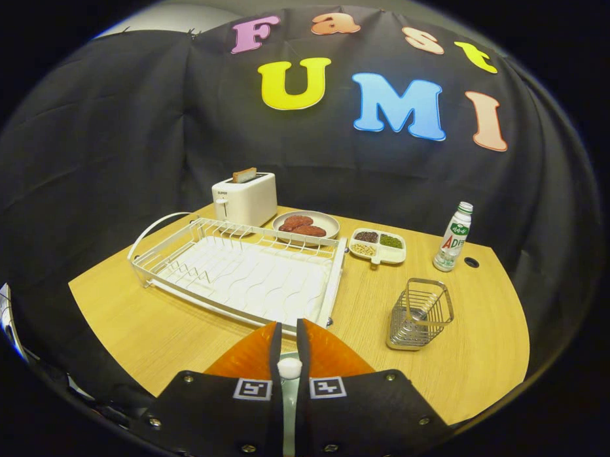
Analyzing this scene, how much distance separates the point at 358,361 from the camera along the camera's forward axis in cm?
8.4

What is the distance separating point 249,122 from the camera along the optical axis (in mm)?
792

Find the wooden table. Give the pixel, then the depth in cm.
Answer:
[143,327], 26.8 cm

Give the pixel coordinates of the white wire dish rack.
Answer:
(243,272)

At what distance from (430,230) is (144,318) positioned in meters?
0.96

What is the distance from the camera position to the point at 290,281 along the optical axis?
1.380 feet

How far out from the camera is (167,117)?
0.73 metres

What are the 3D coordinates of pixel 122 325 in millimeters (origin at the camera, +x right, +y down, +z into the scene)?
(-353, 212, 257)

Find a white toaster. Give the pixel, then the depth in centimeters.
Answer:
(245,199), 56.4 centimeters

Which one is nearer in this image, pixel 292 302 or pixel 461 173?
pixel 292 302

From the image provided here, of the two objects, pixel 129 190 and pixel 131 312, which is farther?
pixel 129 190

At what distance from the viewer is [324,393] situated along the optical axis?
0.06 meters

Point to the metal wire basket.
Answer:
(420,313)

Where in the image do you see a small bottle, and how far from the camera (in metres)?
(453, 236), 0.428 metres

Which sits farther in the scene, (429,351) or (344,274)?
(344,274)

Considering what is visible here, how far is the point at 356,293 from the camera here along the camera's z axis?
1.320 feet

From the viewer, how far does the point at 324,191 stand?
0.85 m

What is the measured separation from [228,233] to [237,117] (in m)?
0.61

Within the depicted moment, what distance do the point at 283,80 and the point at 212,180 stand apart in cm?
63.2

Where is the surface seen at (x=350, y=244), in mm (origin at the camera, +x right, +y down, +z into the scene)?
(123, 50, 568)

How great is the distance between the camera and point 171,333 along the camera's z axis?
27.2 cm

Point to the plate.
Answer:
(289, 369)
